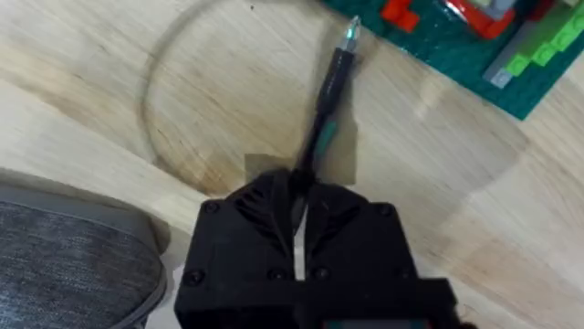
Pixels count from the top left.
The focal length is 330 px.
What distance is there between the point at <419, 257> and the black pen at pixel <326, 91>?
(1) 3 cm
(2) 13 cm
(3) 7 cm
(2)
How far is the point at <532, 129> from where the picture was taken?
(1) 19 cm
(2) 33 cm
(1)
Would you say the black pen at pixel <326, 91> lies more than 49 cm from where the camera is?
(1) No
(2) Yes
(1)
Find the depth of the point at <558, 196>.
(1) 15 cm
(2) 21 cm
(3) 43 cm
(4) 30 cm
(2)
Checking: how far is the point at <280, 164> from my camera right now?
(1) 20 cm
(2) 38 cm
(1)
How far does the camera sit from the point at <528, 102>?
(1) 19 cm
(2) 62 cm
(3) 10 cm
(4) 34 cm
(1)
